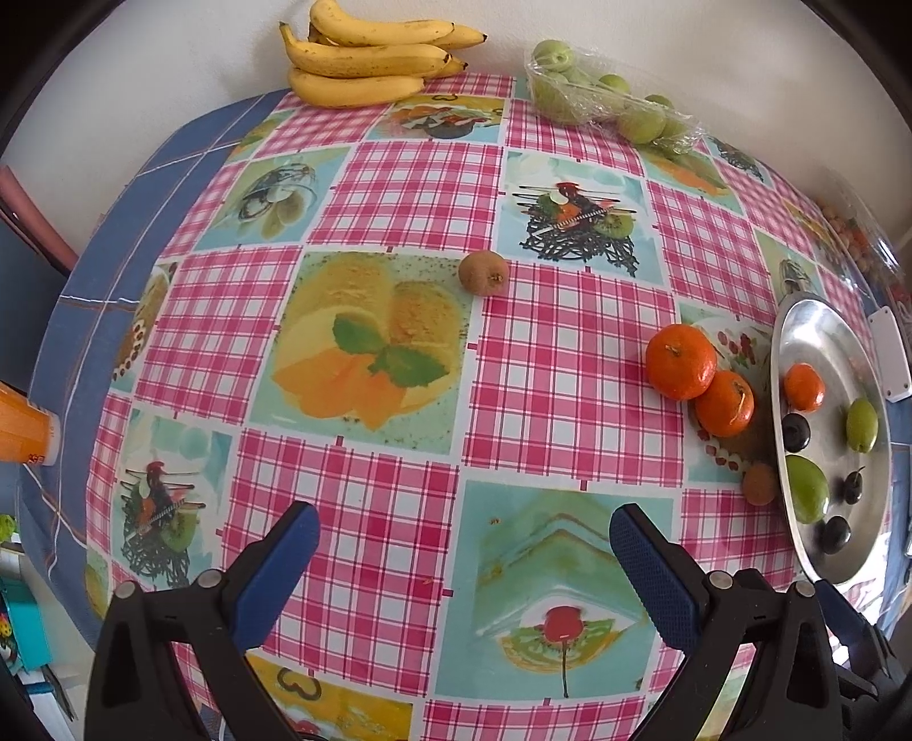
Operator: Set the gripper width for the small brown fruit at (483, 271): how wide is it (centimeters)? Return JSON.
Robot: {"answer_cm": 2.6}
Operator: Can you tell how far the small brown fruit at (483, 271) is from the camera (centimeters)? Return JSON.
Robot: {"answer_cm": 17.0}
